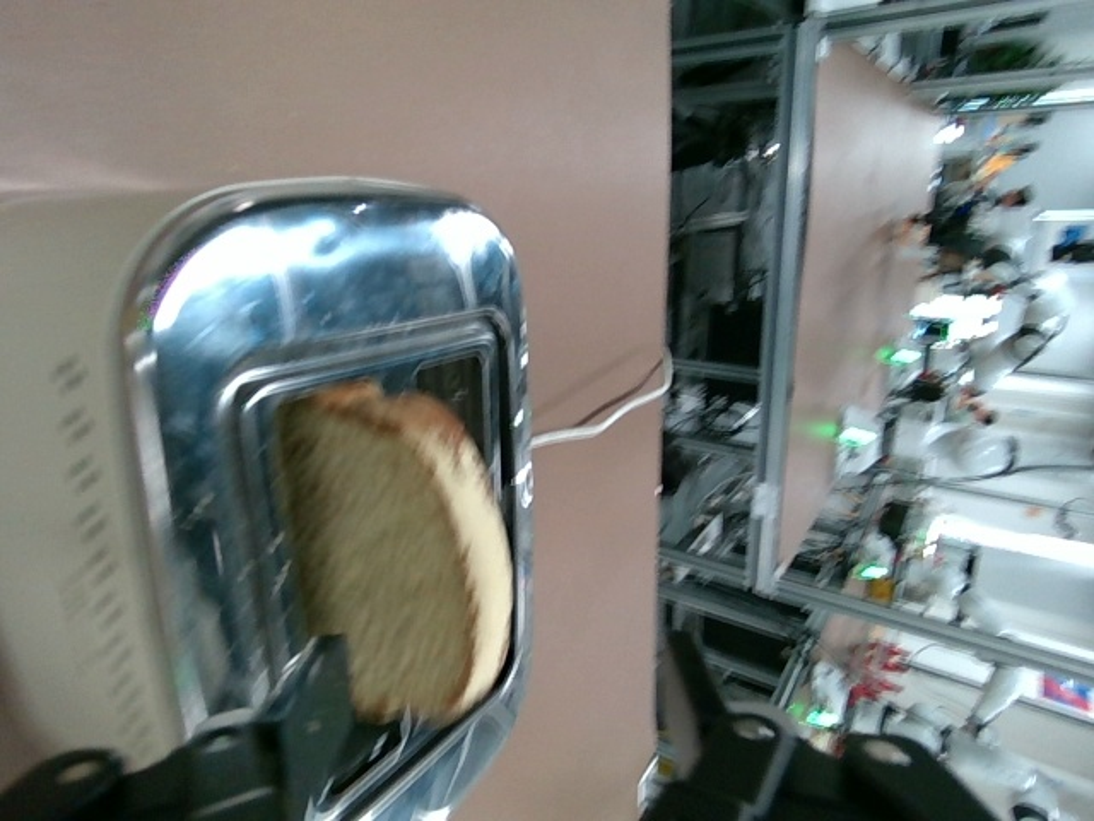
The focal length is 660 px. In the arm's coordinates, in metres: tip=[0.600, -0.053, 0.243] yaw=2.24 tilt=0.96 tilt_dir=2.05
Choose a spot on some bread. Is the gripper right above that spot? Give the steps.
Bread: at (394, 565)
Spot straight below the gripper: (354, 586)
Gap right in the image ≈ 0.006 m
Gap up in the image ≈ 0.008 m
Image right, in the arm's axes = (cos(yaw), sin(yaw)) = (cos(2.24), sin(2.24)) = (-0.620, 0.784)
Image up, in the arm's axes = (-sin(yaw), cos(yaw)) = (-0.784, -0.620)
Move = gap right · image right + gap up · image up = 0.006 · (-0.620, 0.784) + 0.008 · (-0.784, -0.620) = (-0.010, 0.000) m
Target = tip + move = (0.600, -0.053) + (-0.010, 0.000) = (0.590, -0.053) m
Distance to move = √((-0.010)² + 0.000²) = 0.010 m
Lined up (within 0.02 m)? 0.010 < 0.02, so yes
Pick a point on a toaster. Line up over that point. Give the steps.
Toaster: at (325, 274)
Spot straight below the gripper: (354, 586)
Gap right in the image ≈ 0.007 m, ignoring height (the point only appears left of the landing spot because of the viewpoint)
Gap up in the image ≈ 0.090 m
Image right, in the arm's axes = (cos(yaw), sin(yaw)) = (cos(2.24), sin(2.24)) = (-0.620, 0.784)
Image up, in the arm's axes = (-sin(yaw), cos(yaw)) = (-0.784, -0.620)
Move = gap right · image right + gap up · image up = 0.007 · (-0.620, 0.784) + 0.090 · (-0.784, -0.620) = (-0.075, -0.050) m
Target = tip + move = (0.600, -0.053) + (-0.075, -0.050) = (0.525, -0.103) m
Distance to move = √((-0.075)² + (-0.050)²) = 0.090 m
Already lined up (within 0.02 m)? 0.090 ≥ 0.02, so no
